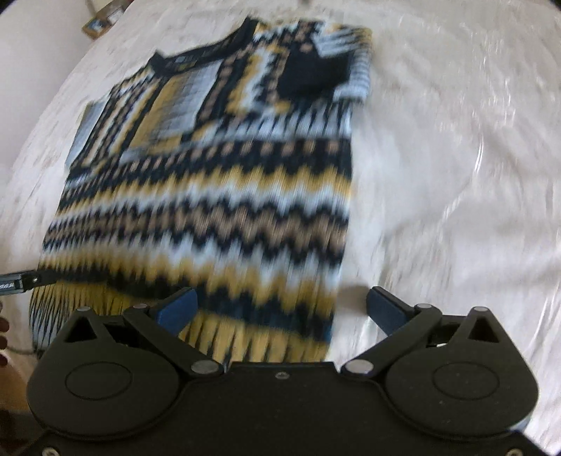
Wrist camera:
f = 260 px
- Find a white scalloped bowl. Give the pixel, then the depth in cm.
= white scalloped bowl not visible
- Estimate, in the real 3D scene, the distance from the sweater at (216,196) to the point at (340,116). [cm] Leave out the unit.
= 11.1
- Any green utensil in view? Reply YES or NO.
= NO
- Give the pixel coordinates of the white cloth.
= (438,176)
